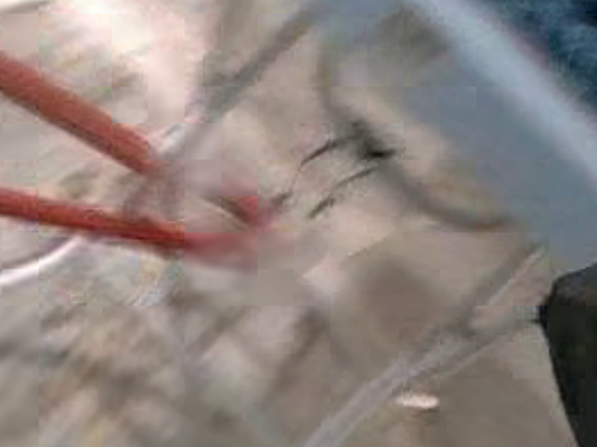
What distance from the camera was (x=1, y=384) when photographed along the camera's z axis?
1011 millimetres

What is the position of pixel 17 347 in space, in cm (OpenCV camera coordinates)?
(-33.0, 14.5, 105.2)

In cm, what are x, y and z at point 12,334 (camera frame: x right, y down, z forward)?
(-33.7, 13.0, 106.0)

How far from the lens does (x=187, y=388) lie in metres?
1.153

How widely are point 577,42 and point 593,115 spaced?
0.033m

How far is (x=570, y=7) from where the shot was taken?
0.436 metres

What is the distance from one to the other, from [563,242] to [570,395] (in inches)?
12.37

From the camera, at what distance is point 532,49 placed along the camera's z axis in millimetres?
434

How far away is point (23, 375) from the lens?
1035mm

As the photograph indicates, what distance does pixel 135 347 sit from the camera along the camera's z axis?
45.20 inches

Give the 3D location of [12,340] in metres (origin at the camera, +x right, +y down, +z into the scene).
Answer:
(-0.336, 0.138, 1.055)

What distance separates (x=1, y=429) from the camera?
97.7 centimetres

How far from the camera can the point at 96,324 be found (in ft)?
3.732

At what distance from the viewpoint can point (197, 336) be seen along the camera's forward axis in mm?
1215
